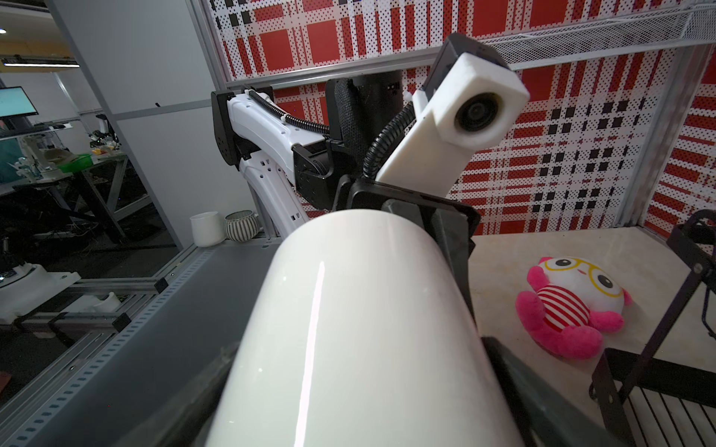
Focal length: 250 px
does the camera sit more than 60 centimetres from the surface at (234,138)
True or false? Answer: False.
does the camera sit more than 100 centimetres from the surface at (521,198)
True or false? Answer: False.
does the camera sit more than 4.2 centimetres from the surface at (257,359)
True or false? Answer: True.
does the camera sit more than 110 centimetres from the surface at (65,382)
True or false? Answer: False.
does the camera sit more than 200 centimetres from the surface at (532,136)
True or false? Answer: False.
